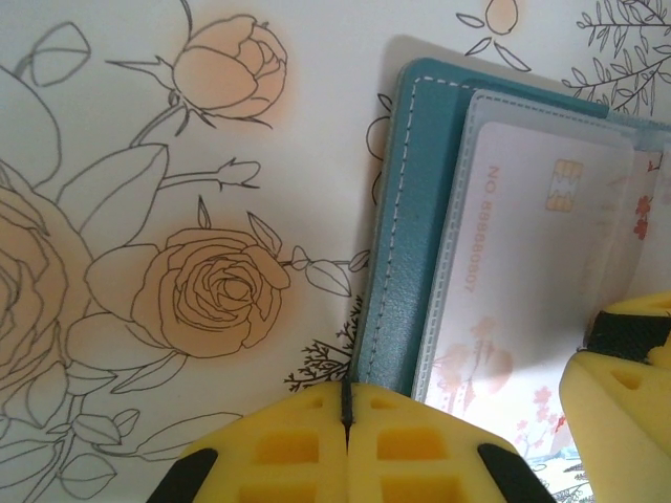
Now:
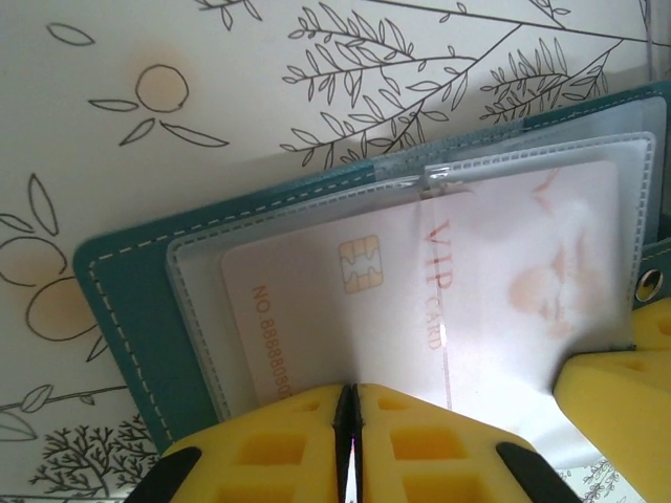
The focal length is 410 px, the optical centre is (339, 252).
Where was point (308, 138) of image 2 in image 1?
[580, 78]
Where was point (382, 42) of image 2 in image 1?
[647, 4]
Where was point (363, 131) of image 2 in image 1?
[616, 80]
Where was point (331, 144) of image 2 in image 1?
[594, 86]
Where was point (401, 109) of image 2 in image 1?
[645, 66]
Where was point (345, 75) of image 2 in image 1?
[616, 29]
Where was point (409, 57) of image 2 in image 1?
[661, 21]
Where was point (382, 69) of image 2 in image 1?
[641, 28]
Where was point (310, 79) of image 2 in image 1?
[594, 27]
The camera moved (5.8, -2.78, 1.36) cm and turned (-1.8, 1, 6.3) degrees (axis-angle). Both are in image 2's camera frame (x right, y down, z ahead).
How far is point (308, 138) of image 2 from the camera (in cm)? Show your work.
Same point in image 1: (580, 78)
Lens distortion: small
Corrected for the turn = (580, 78) rotated by (1.8, -1, -6.3) degrees = (553, 39)
Parallax in x = 553 - 308 = 245 px
Pixels from centre = 553 - 339 = 214 px
Depth = (focal length * move right - pixels from centre * move ahead) / parallax = (410 * 5.8 - 214 * 1.36) / 245 = (2378 - 291.04) / 245 = 2086.96 / 245 = 8.5 cm
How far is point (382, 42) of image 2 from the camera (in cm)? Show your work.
Same point in image 1: (647, 4)
Lens distortion: small
Corrected for the turn = (647, 4) rotated by (1.8, -1, -6.3) degrees = (612, -43)
Parallax in x = 612 - 382 = 230 px
Pixels from centre = 612 - 339 = 273 px
Depth = (focal length * move right - pixels from centre * move ahead) / parallax = (410 * 5.8 - 273 * 1.36) / 230 = (2378 - 371.28) / 230 = 2006.72 / 230 = 8.7 cm
